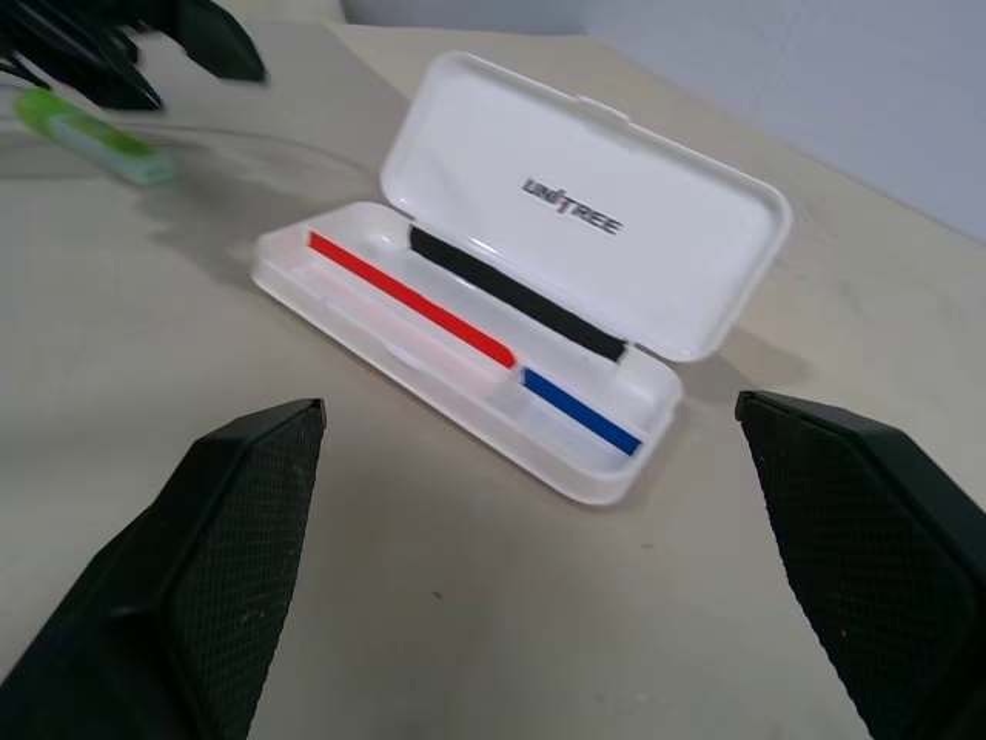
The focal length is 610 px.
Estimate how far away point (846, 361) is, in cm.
35.0
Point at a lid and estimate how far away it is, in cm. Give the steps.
Pixel: (638, 232)
Endpoints: (405, 120), (751, 289)
Span in pixels = √((751 − 405)² + (289 − 120)²) = 385 px
True span ≈ 19.1 cm
Depth = focal length × true span / span in pixels = 610 × 19.1 / 385 = 30.3 cm
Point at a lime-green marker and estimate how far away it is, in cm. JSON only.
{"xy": [42, 111], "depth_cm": 33.8}
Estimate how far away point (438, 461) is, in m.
0.235
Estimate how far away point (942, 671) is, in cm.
5.9
